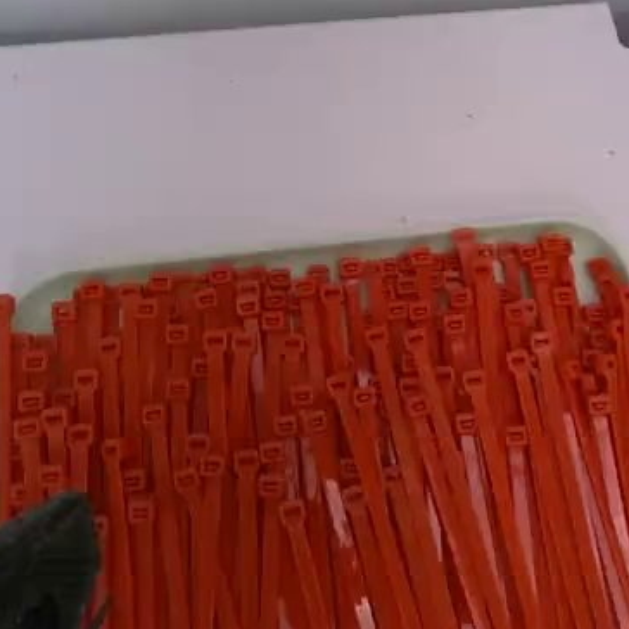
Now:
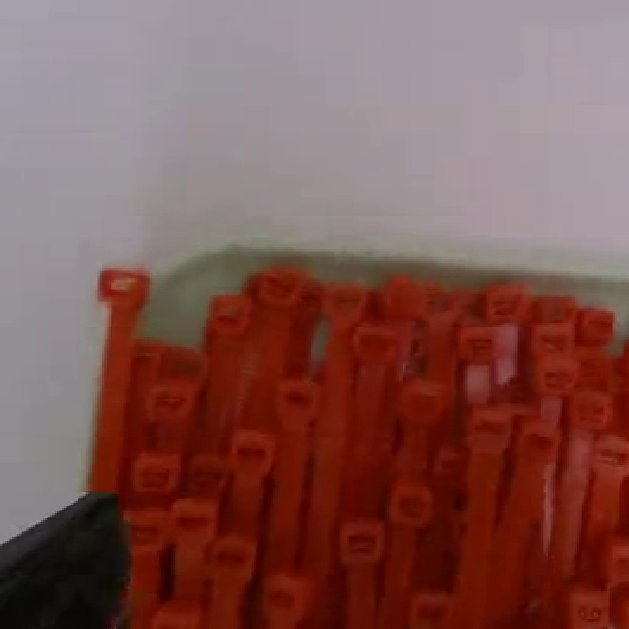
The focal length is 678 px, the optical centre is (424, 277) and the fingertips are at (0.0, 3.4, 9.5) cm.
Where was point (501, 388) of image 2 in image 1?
[223, 320]
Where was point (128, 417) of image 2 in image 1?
[11, 373]
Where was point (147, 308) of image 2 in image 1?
[16, 315]
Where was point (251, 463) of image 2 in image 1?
[86, 386]
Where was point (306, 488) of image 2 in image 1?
[120, 394]
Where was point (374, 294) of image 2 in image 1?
[145, 285]
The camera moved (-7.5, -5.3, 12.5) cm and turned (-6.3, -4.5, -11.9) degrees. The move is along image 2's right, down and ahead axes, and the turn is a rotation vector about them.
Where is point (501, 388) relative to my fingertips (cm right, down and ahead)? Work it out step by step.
Match in image 1: (223, 320)
Lens distortion: small
Corrected for the turn = (223, 320) rotated by (6.3, 4.5, 11.9) degrees = (282, 210)
Shift in x = 282 - 501 = -219 px
Pixels from centre = 282 - 424 = -142 px
Depth = (focal length · move right - pixels from centre · move ahead) / shift = (678 · (-7.5) - (-142) · 12.5) / (-219) = (-5085 - (-1775)) / (-219) = -3310 / (-219) = 15.1 cm
Right of the camera = (x - centre x) · depth / focal length = (501 - 424) · 15.1 / 678 = 1.7 cm
Down from the camera = (y - centre y) · depth / focal length = (388 - 277) · 15.1 / 678 = 2.5 cm
From the fingertips = (right, down, depth) - fingertips = (1.7, 2.5, 15.1) - (0.0, 3.4, 9.5) = (1.7, -0.9, 5.6) cm
Between the fingers? no
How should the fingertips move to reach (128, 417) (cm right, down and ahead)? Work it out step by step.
Match in image 1: (11, 373)
Lens distortion: small
Corrected for the turn = (11, 373) rotated by (6.3, 4.5, 11.9) degrees = (79, 218)
Shift in y = 218 - 417 = -199 px
Pixels from centre = 218 - 277 = -59 px
Depth = (focal length · move down - pixels from centre · move ahead) / shift = (678 · (-5.3) - (-59) · 12.5) / (-199) = (-3593.4 - (-737.5)) / (-199) = -2855.9 / (-199) = 14.4 cm
Right of the camera = (x - centre x) · depth / focal length = (128 - 424) · 14.4 / 678 = -6.3 cm
Down from the camera = (y - centre y) · depth / focal length = (417 - 277) · 14.4 / 678 = 3.0 cm
From the fingertips = (right, down, depth) - fingertips = (-6.3, 3.0, 14.4) - (0.0, 3.4, 9.5) = (-6.3, -0.4, 4.9) cm
Between the fingers? no
